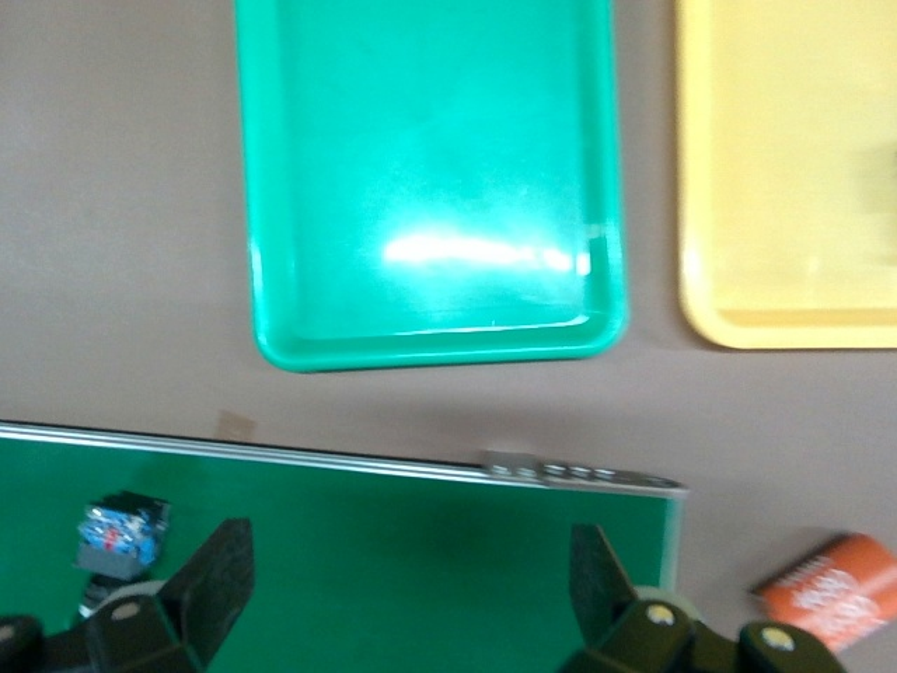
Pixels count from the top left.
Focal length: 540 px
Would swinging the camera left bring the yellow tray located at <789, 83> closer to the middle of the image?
No.
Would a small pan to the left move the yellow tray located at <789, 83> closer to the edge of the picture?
Yes.
